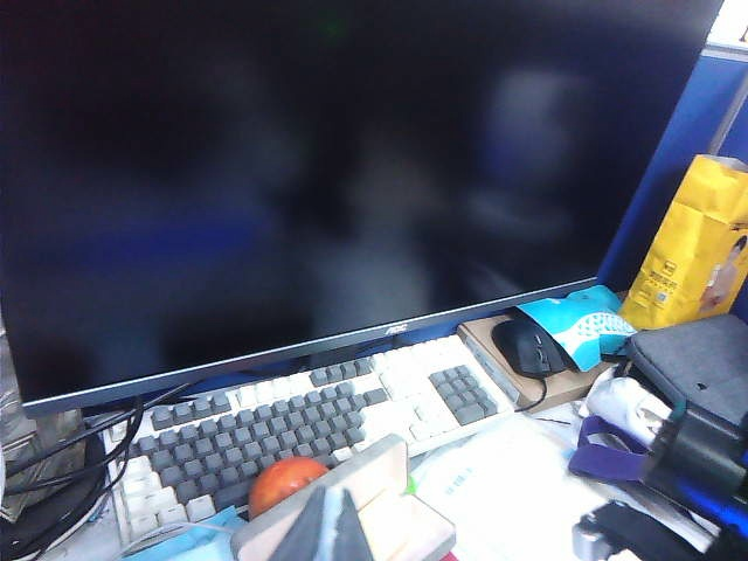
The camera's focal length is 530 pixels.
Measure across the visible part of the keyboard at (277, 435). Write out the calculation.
Real span ~ 43.0 cm
Endpoints: (119, 481), (488, 376)
Span in pixels = sqrt((488 - 119)**2 + (481 - 376)**2) = 384 px
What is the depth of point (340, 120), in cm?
36.3
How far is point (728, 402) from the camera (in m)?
0.662
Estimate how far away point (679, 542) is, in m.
0.381
